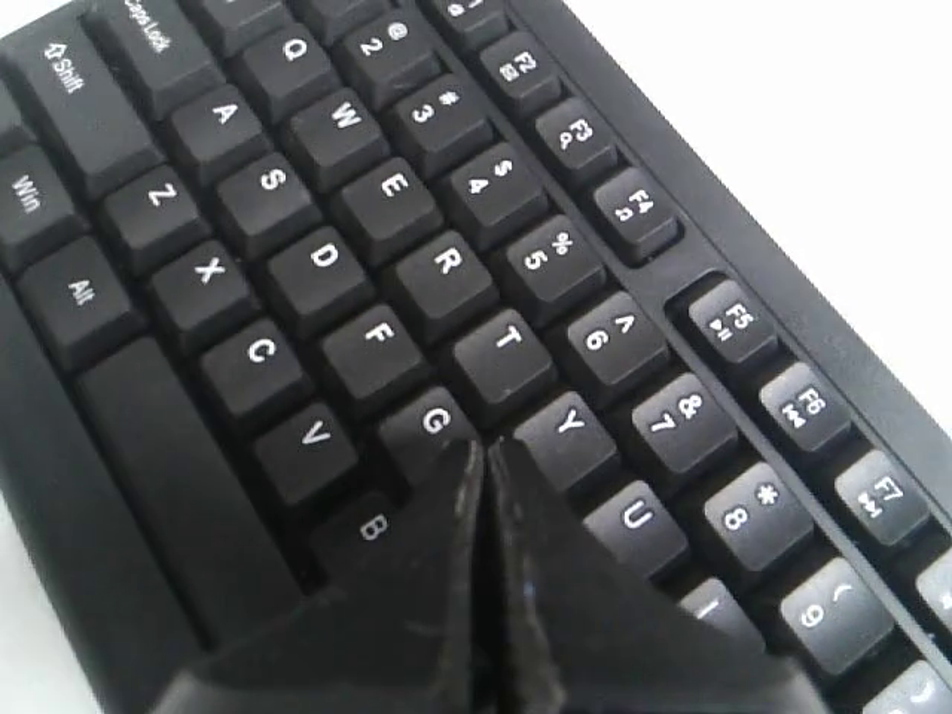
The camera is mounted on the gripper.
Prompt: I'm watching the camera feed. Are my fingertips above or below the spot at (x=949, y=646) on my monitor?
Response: above

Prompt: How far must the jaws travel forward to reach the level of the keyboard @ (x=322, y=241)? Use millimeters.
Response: 34

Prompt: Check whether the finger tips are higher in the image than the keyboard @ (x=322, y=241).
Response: no

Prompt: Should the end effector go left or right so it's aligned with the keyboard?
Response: left

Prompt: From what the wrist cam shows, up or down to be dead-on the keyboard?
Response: up

